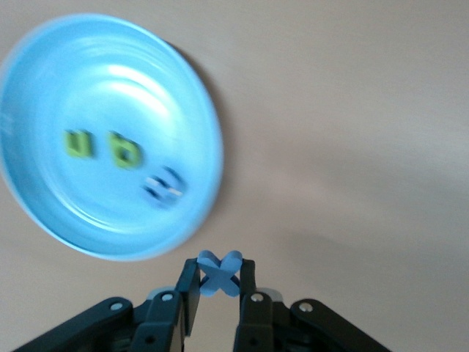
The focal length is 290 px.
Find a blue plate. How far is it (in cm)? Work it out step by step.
Pixel: (111, 147)
Endpoints: (111, 17), (111, 259)
Size in the image = 259 - 17 = 242 px
Actual size ≈ 19.8 cm
Depth = focal length * actual size / size in the image = 290 * 19.8 / 242 = 23.7 cm
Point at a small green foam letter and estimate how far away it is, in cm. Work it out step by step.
Pixel: (126, 150)
Endpoints: (123, 137), (129, 167)
Size in the image = sqrt((129 - 123)^2 + (167 - 137)^2) = 31 px
Actual size ≈ 2.6 cm
Depth = focal length * actual size / size in the image = 290 * 2.6 / 31 = 24.3 cm
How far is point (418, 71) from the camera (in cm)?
20.7
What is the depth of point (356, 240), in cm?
24.4
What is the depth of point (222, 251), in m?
0.26
